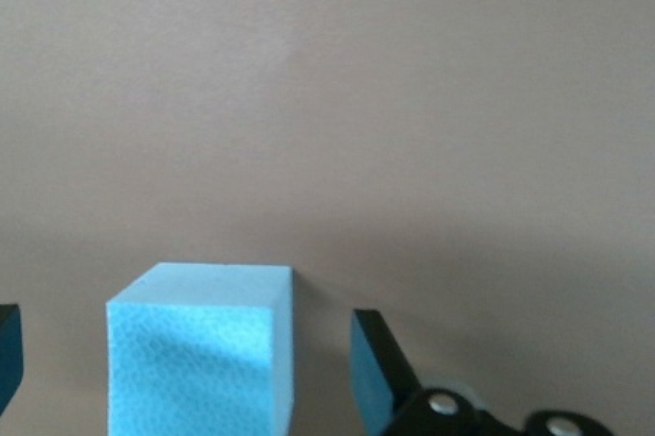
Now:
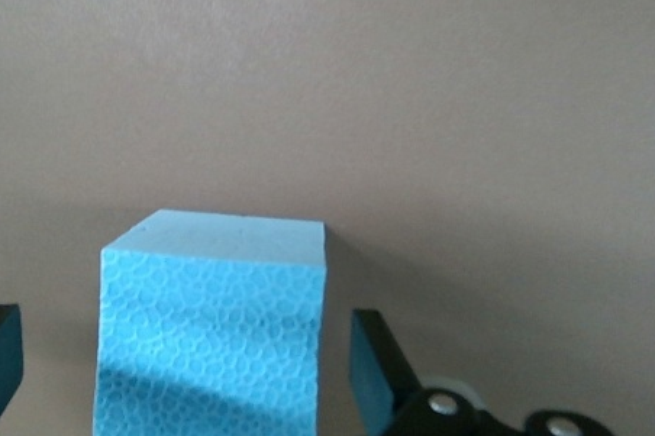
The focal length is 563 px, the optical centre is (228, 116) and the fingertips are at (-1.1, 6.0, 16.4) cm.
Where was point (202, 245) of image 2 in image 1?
[185, 293]
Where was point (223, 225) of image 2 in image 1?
[206, 274]
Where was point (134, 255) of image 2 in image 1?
[131, 306]
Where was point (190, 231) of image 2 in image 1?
[179, 281]
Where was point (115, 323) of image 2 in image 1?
[120, 359]
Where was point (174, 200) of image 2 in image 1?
[169, 242]
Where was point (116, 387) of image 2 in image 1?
[124, 406]
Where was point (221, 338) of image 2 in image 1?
[200, 367]
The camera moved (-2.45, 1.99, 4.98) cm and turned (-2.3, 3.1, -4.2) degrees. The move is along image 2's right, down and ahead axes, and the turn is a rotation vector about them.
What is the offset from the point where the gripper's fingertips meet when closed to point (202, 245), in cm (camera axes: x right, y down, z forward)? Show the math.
Same point in image 1: (185, 293)
Lens distortion: small
With the camera's turn undone = (185, 293) rotated by (2.3, -3.1, 4.2) degrees = (143, 265)
Disparity in x = 143 − 202 = -59 px
Pixels from centre = 143 − 228 = -85 px
Depth = (focal length × move right − pixels from centre × move ahead) / disparity = (563 × (-2.45) − (-85) × 4.98) / (-59) = (-1379.35 − (-423.3)) / (-59) = -956.05 / (-59) = 16.2 cm
Right of the camera = (x − centre x) × depth / focal length = (202 − 228) × 16.2 / 563 = -0.7 cm
Down from the camera = (y − centre y) × depth / focal length = (245 − 116) × 16.2 / 563 = 3.7 cm
Offset = (right, down, depth) − fingertips = (-0.7, 3.7, 16.2) − (-1.1, 6.0, 16.4) = (0.4, -2.3, -0.2) cm
Between the fingers? no
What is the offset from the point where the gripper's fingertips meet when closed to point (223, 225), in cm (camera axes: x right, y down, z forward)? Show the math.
Same point in image 1: (206, 274)
Lens distortion: small
With the camera's turn undone = (206, 274) rotated by (2.3, -3.1, 4.2) degrees = (165, 247)
Disparity in x = 165 − 223 = -58 px
Pixels from centre = 165 − 228 = -63 px
Depth = (focal length × move right − pixels from centre × move ahead) / disparity = (563 × (-2.45) − (-63) × 4.98) / (-58) = (-1379.35 − (-313.74)) / (-58) = -1065.61 / (-58) = 18.4 cm
Right of the camera = (x − centre x) × depth / focal length = (223 − 228) × 18.4 / 563 = -0.2 cm
Down from the camera = (y − centre y) × depth / focal length = (225 − 116) × 18.4 / 563 = 3.6 cm
Offset = (right, down, depth) − fingertips = (-0.2, 3.6, 18.4) − (-1.1, 6.0, 16.4) = (0.9, -2.4, 2.0) cm
Between the fingers? no
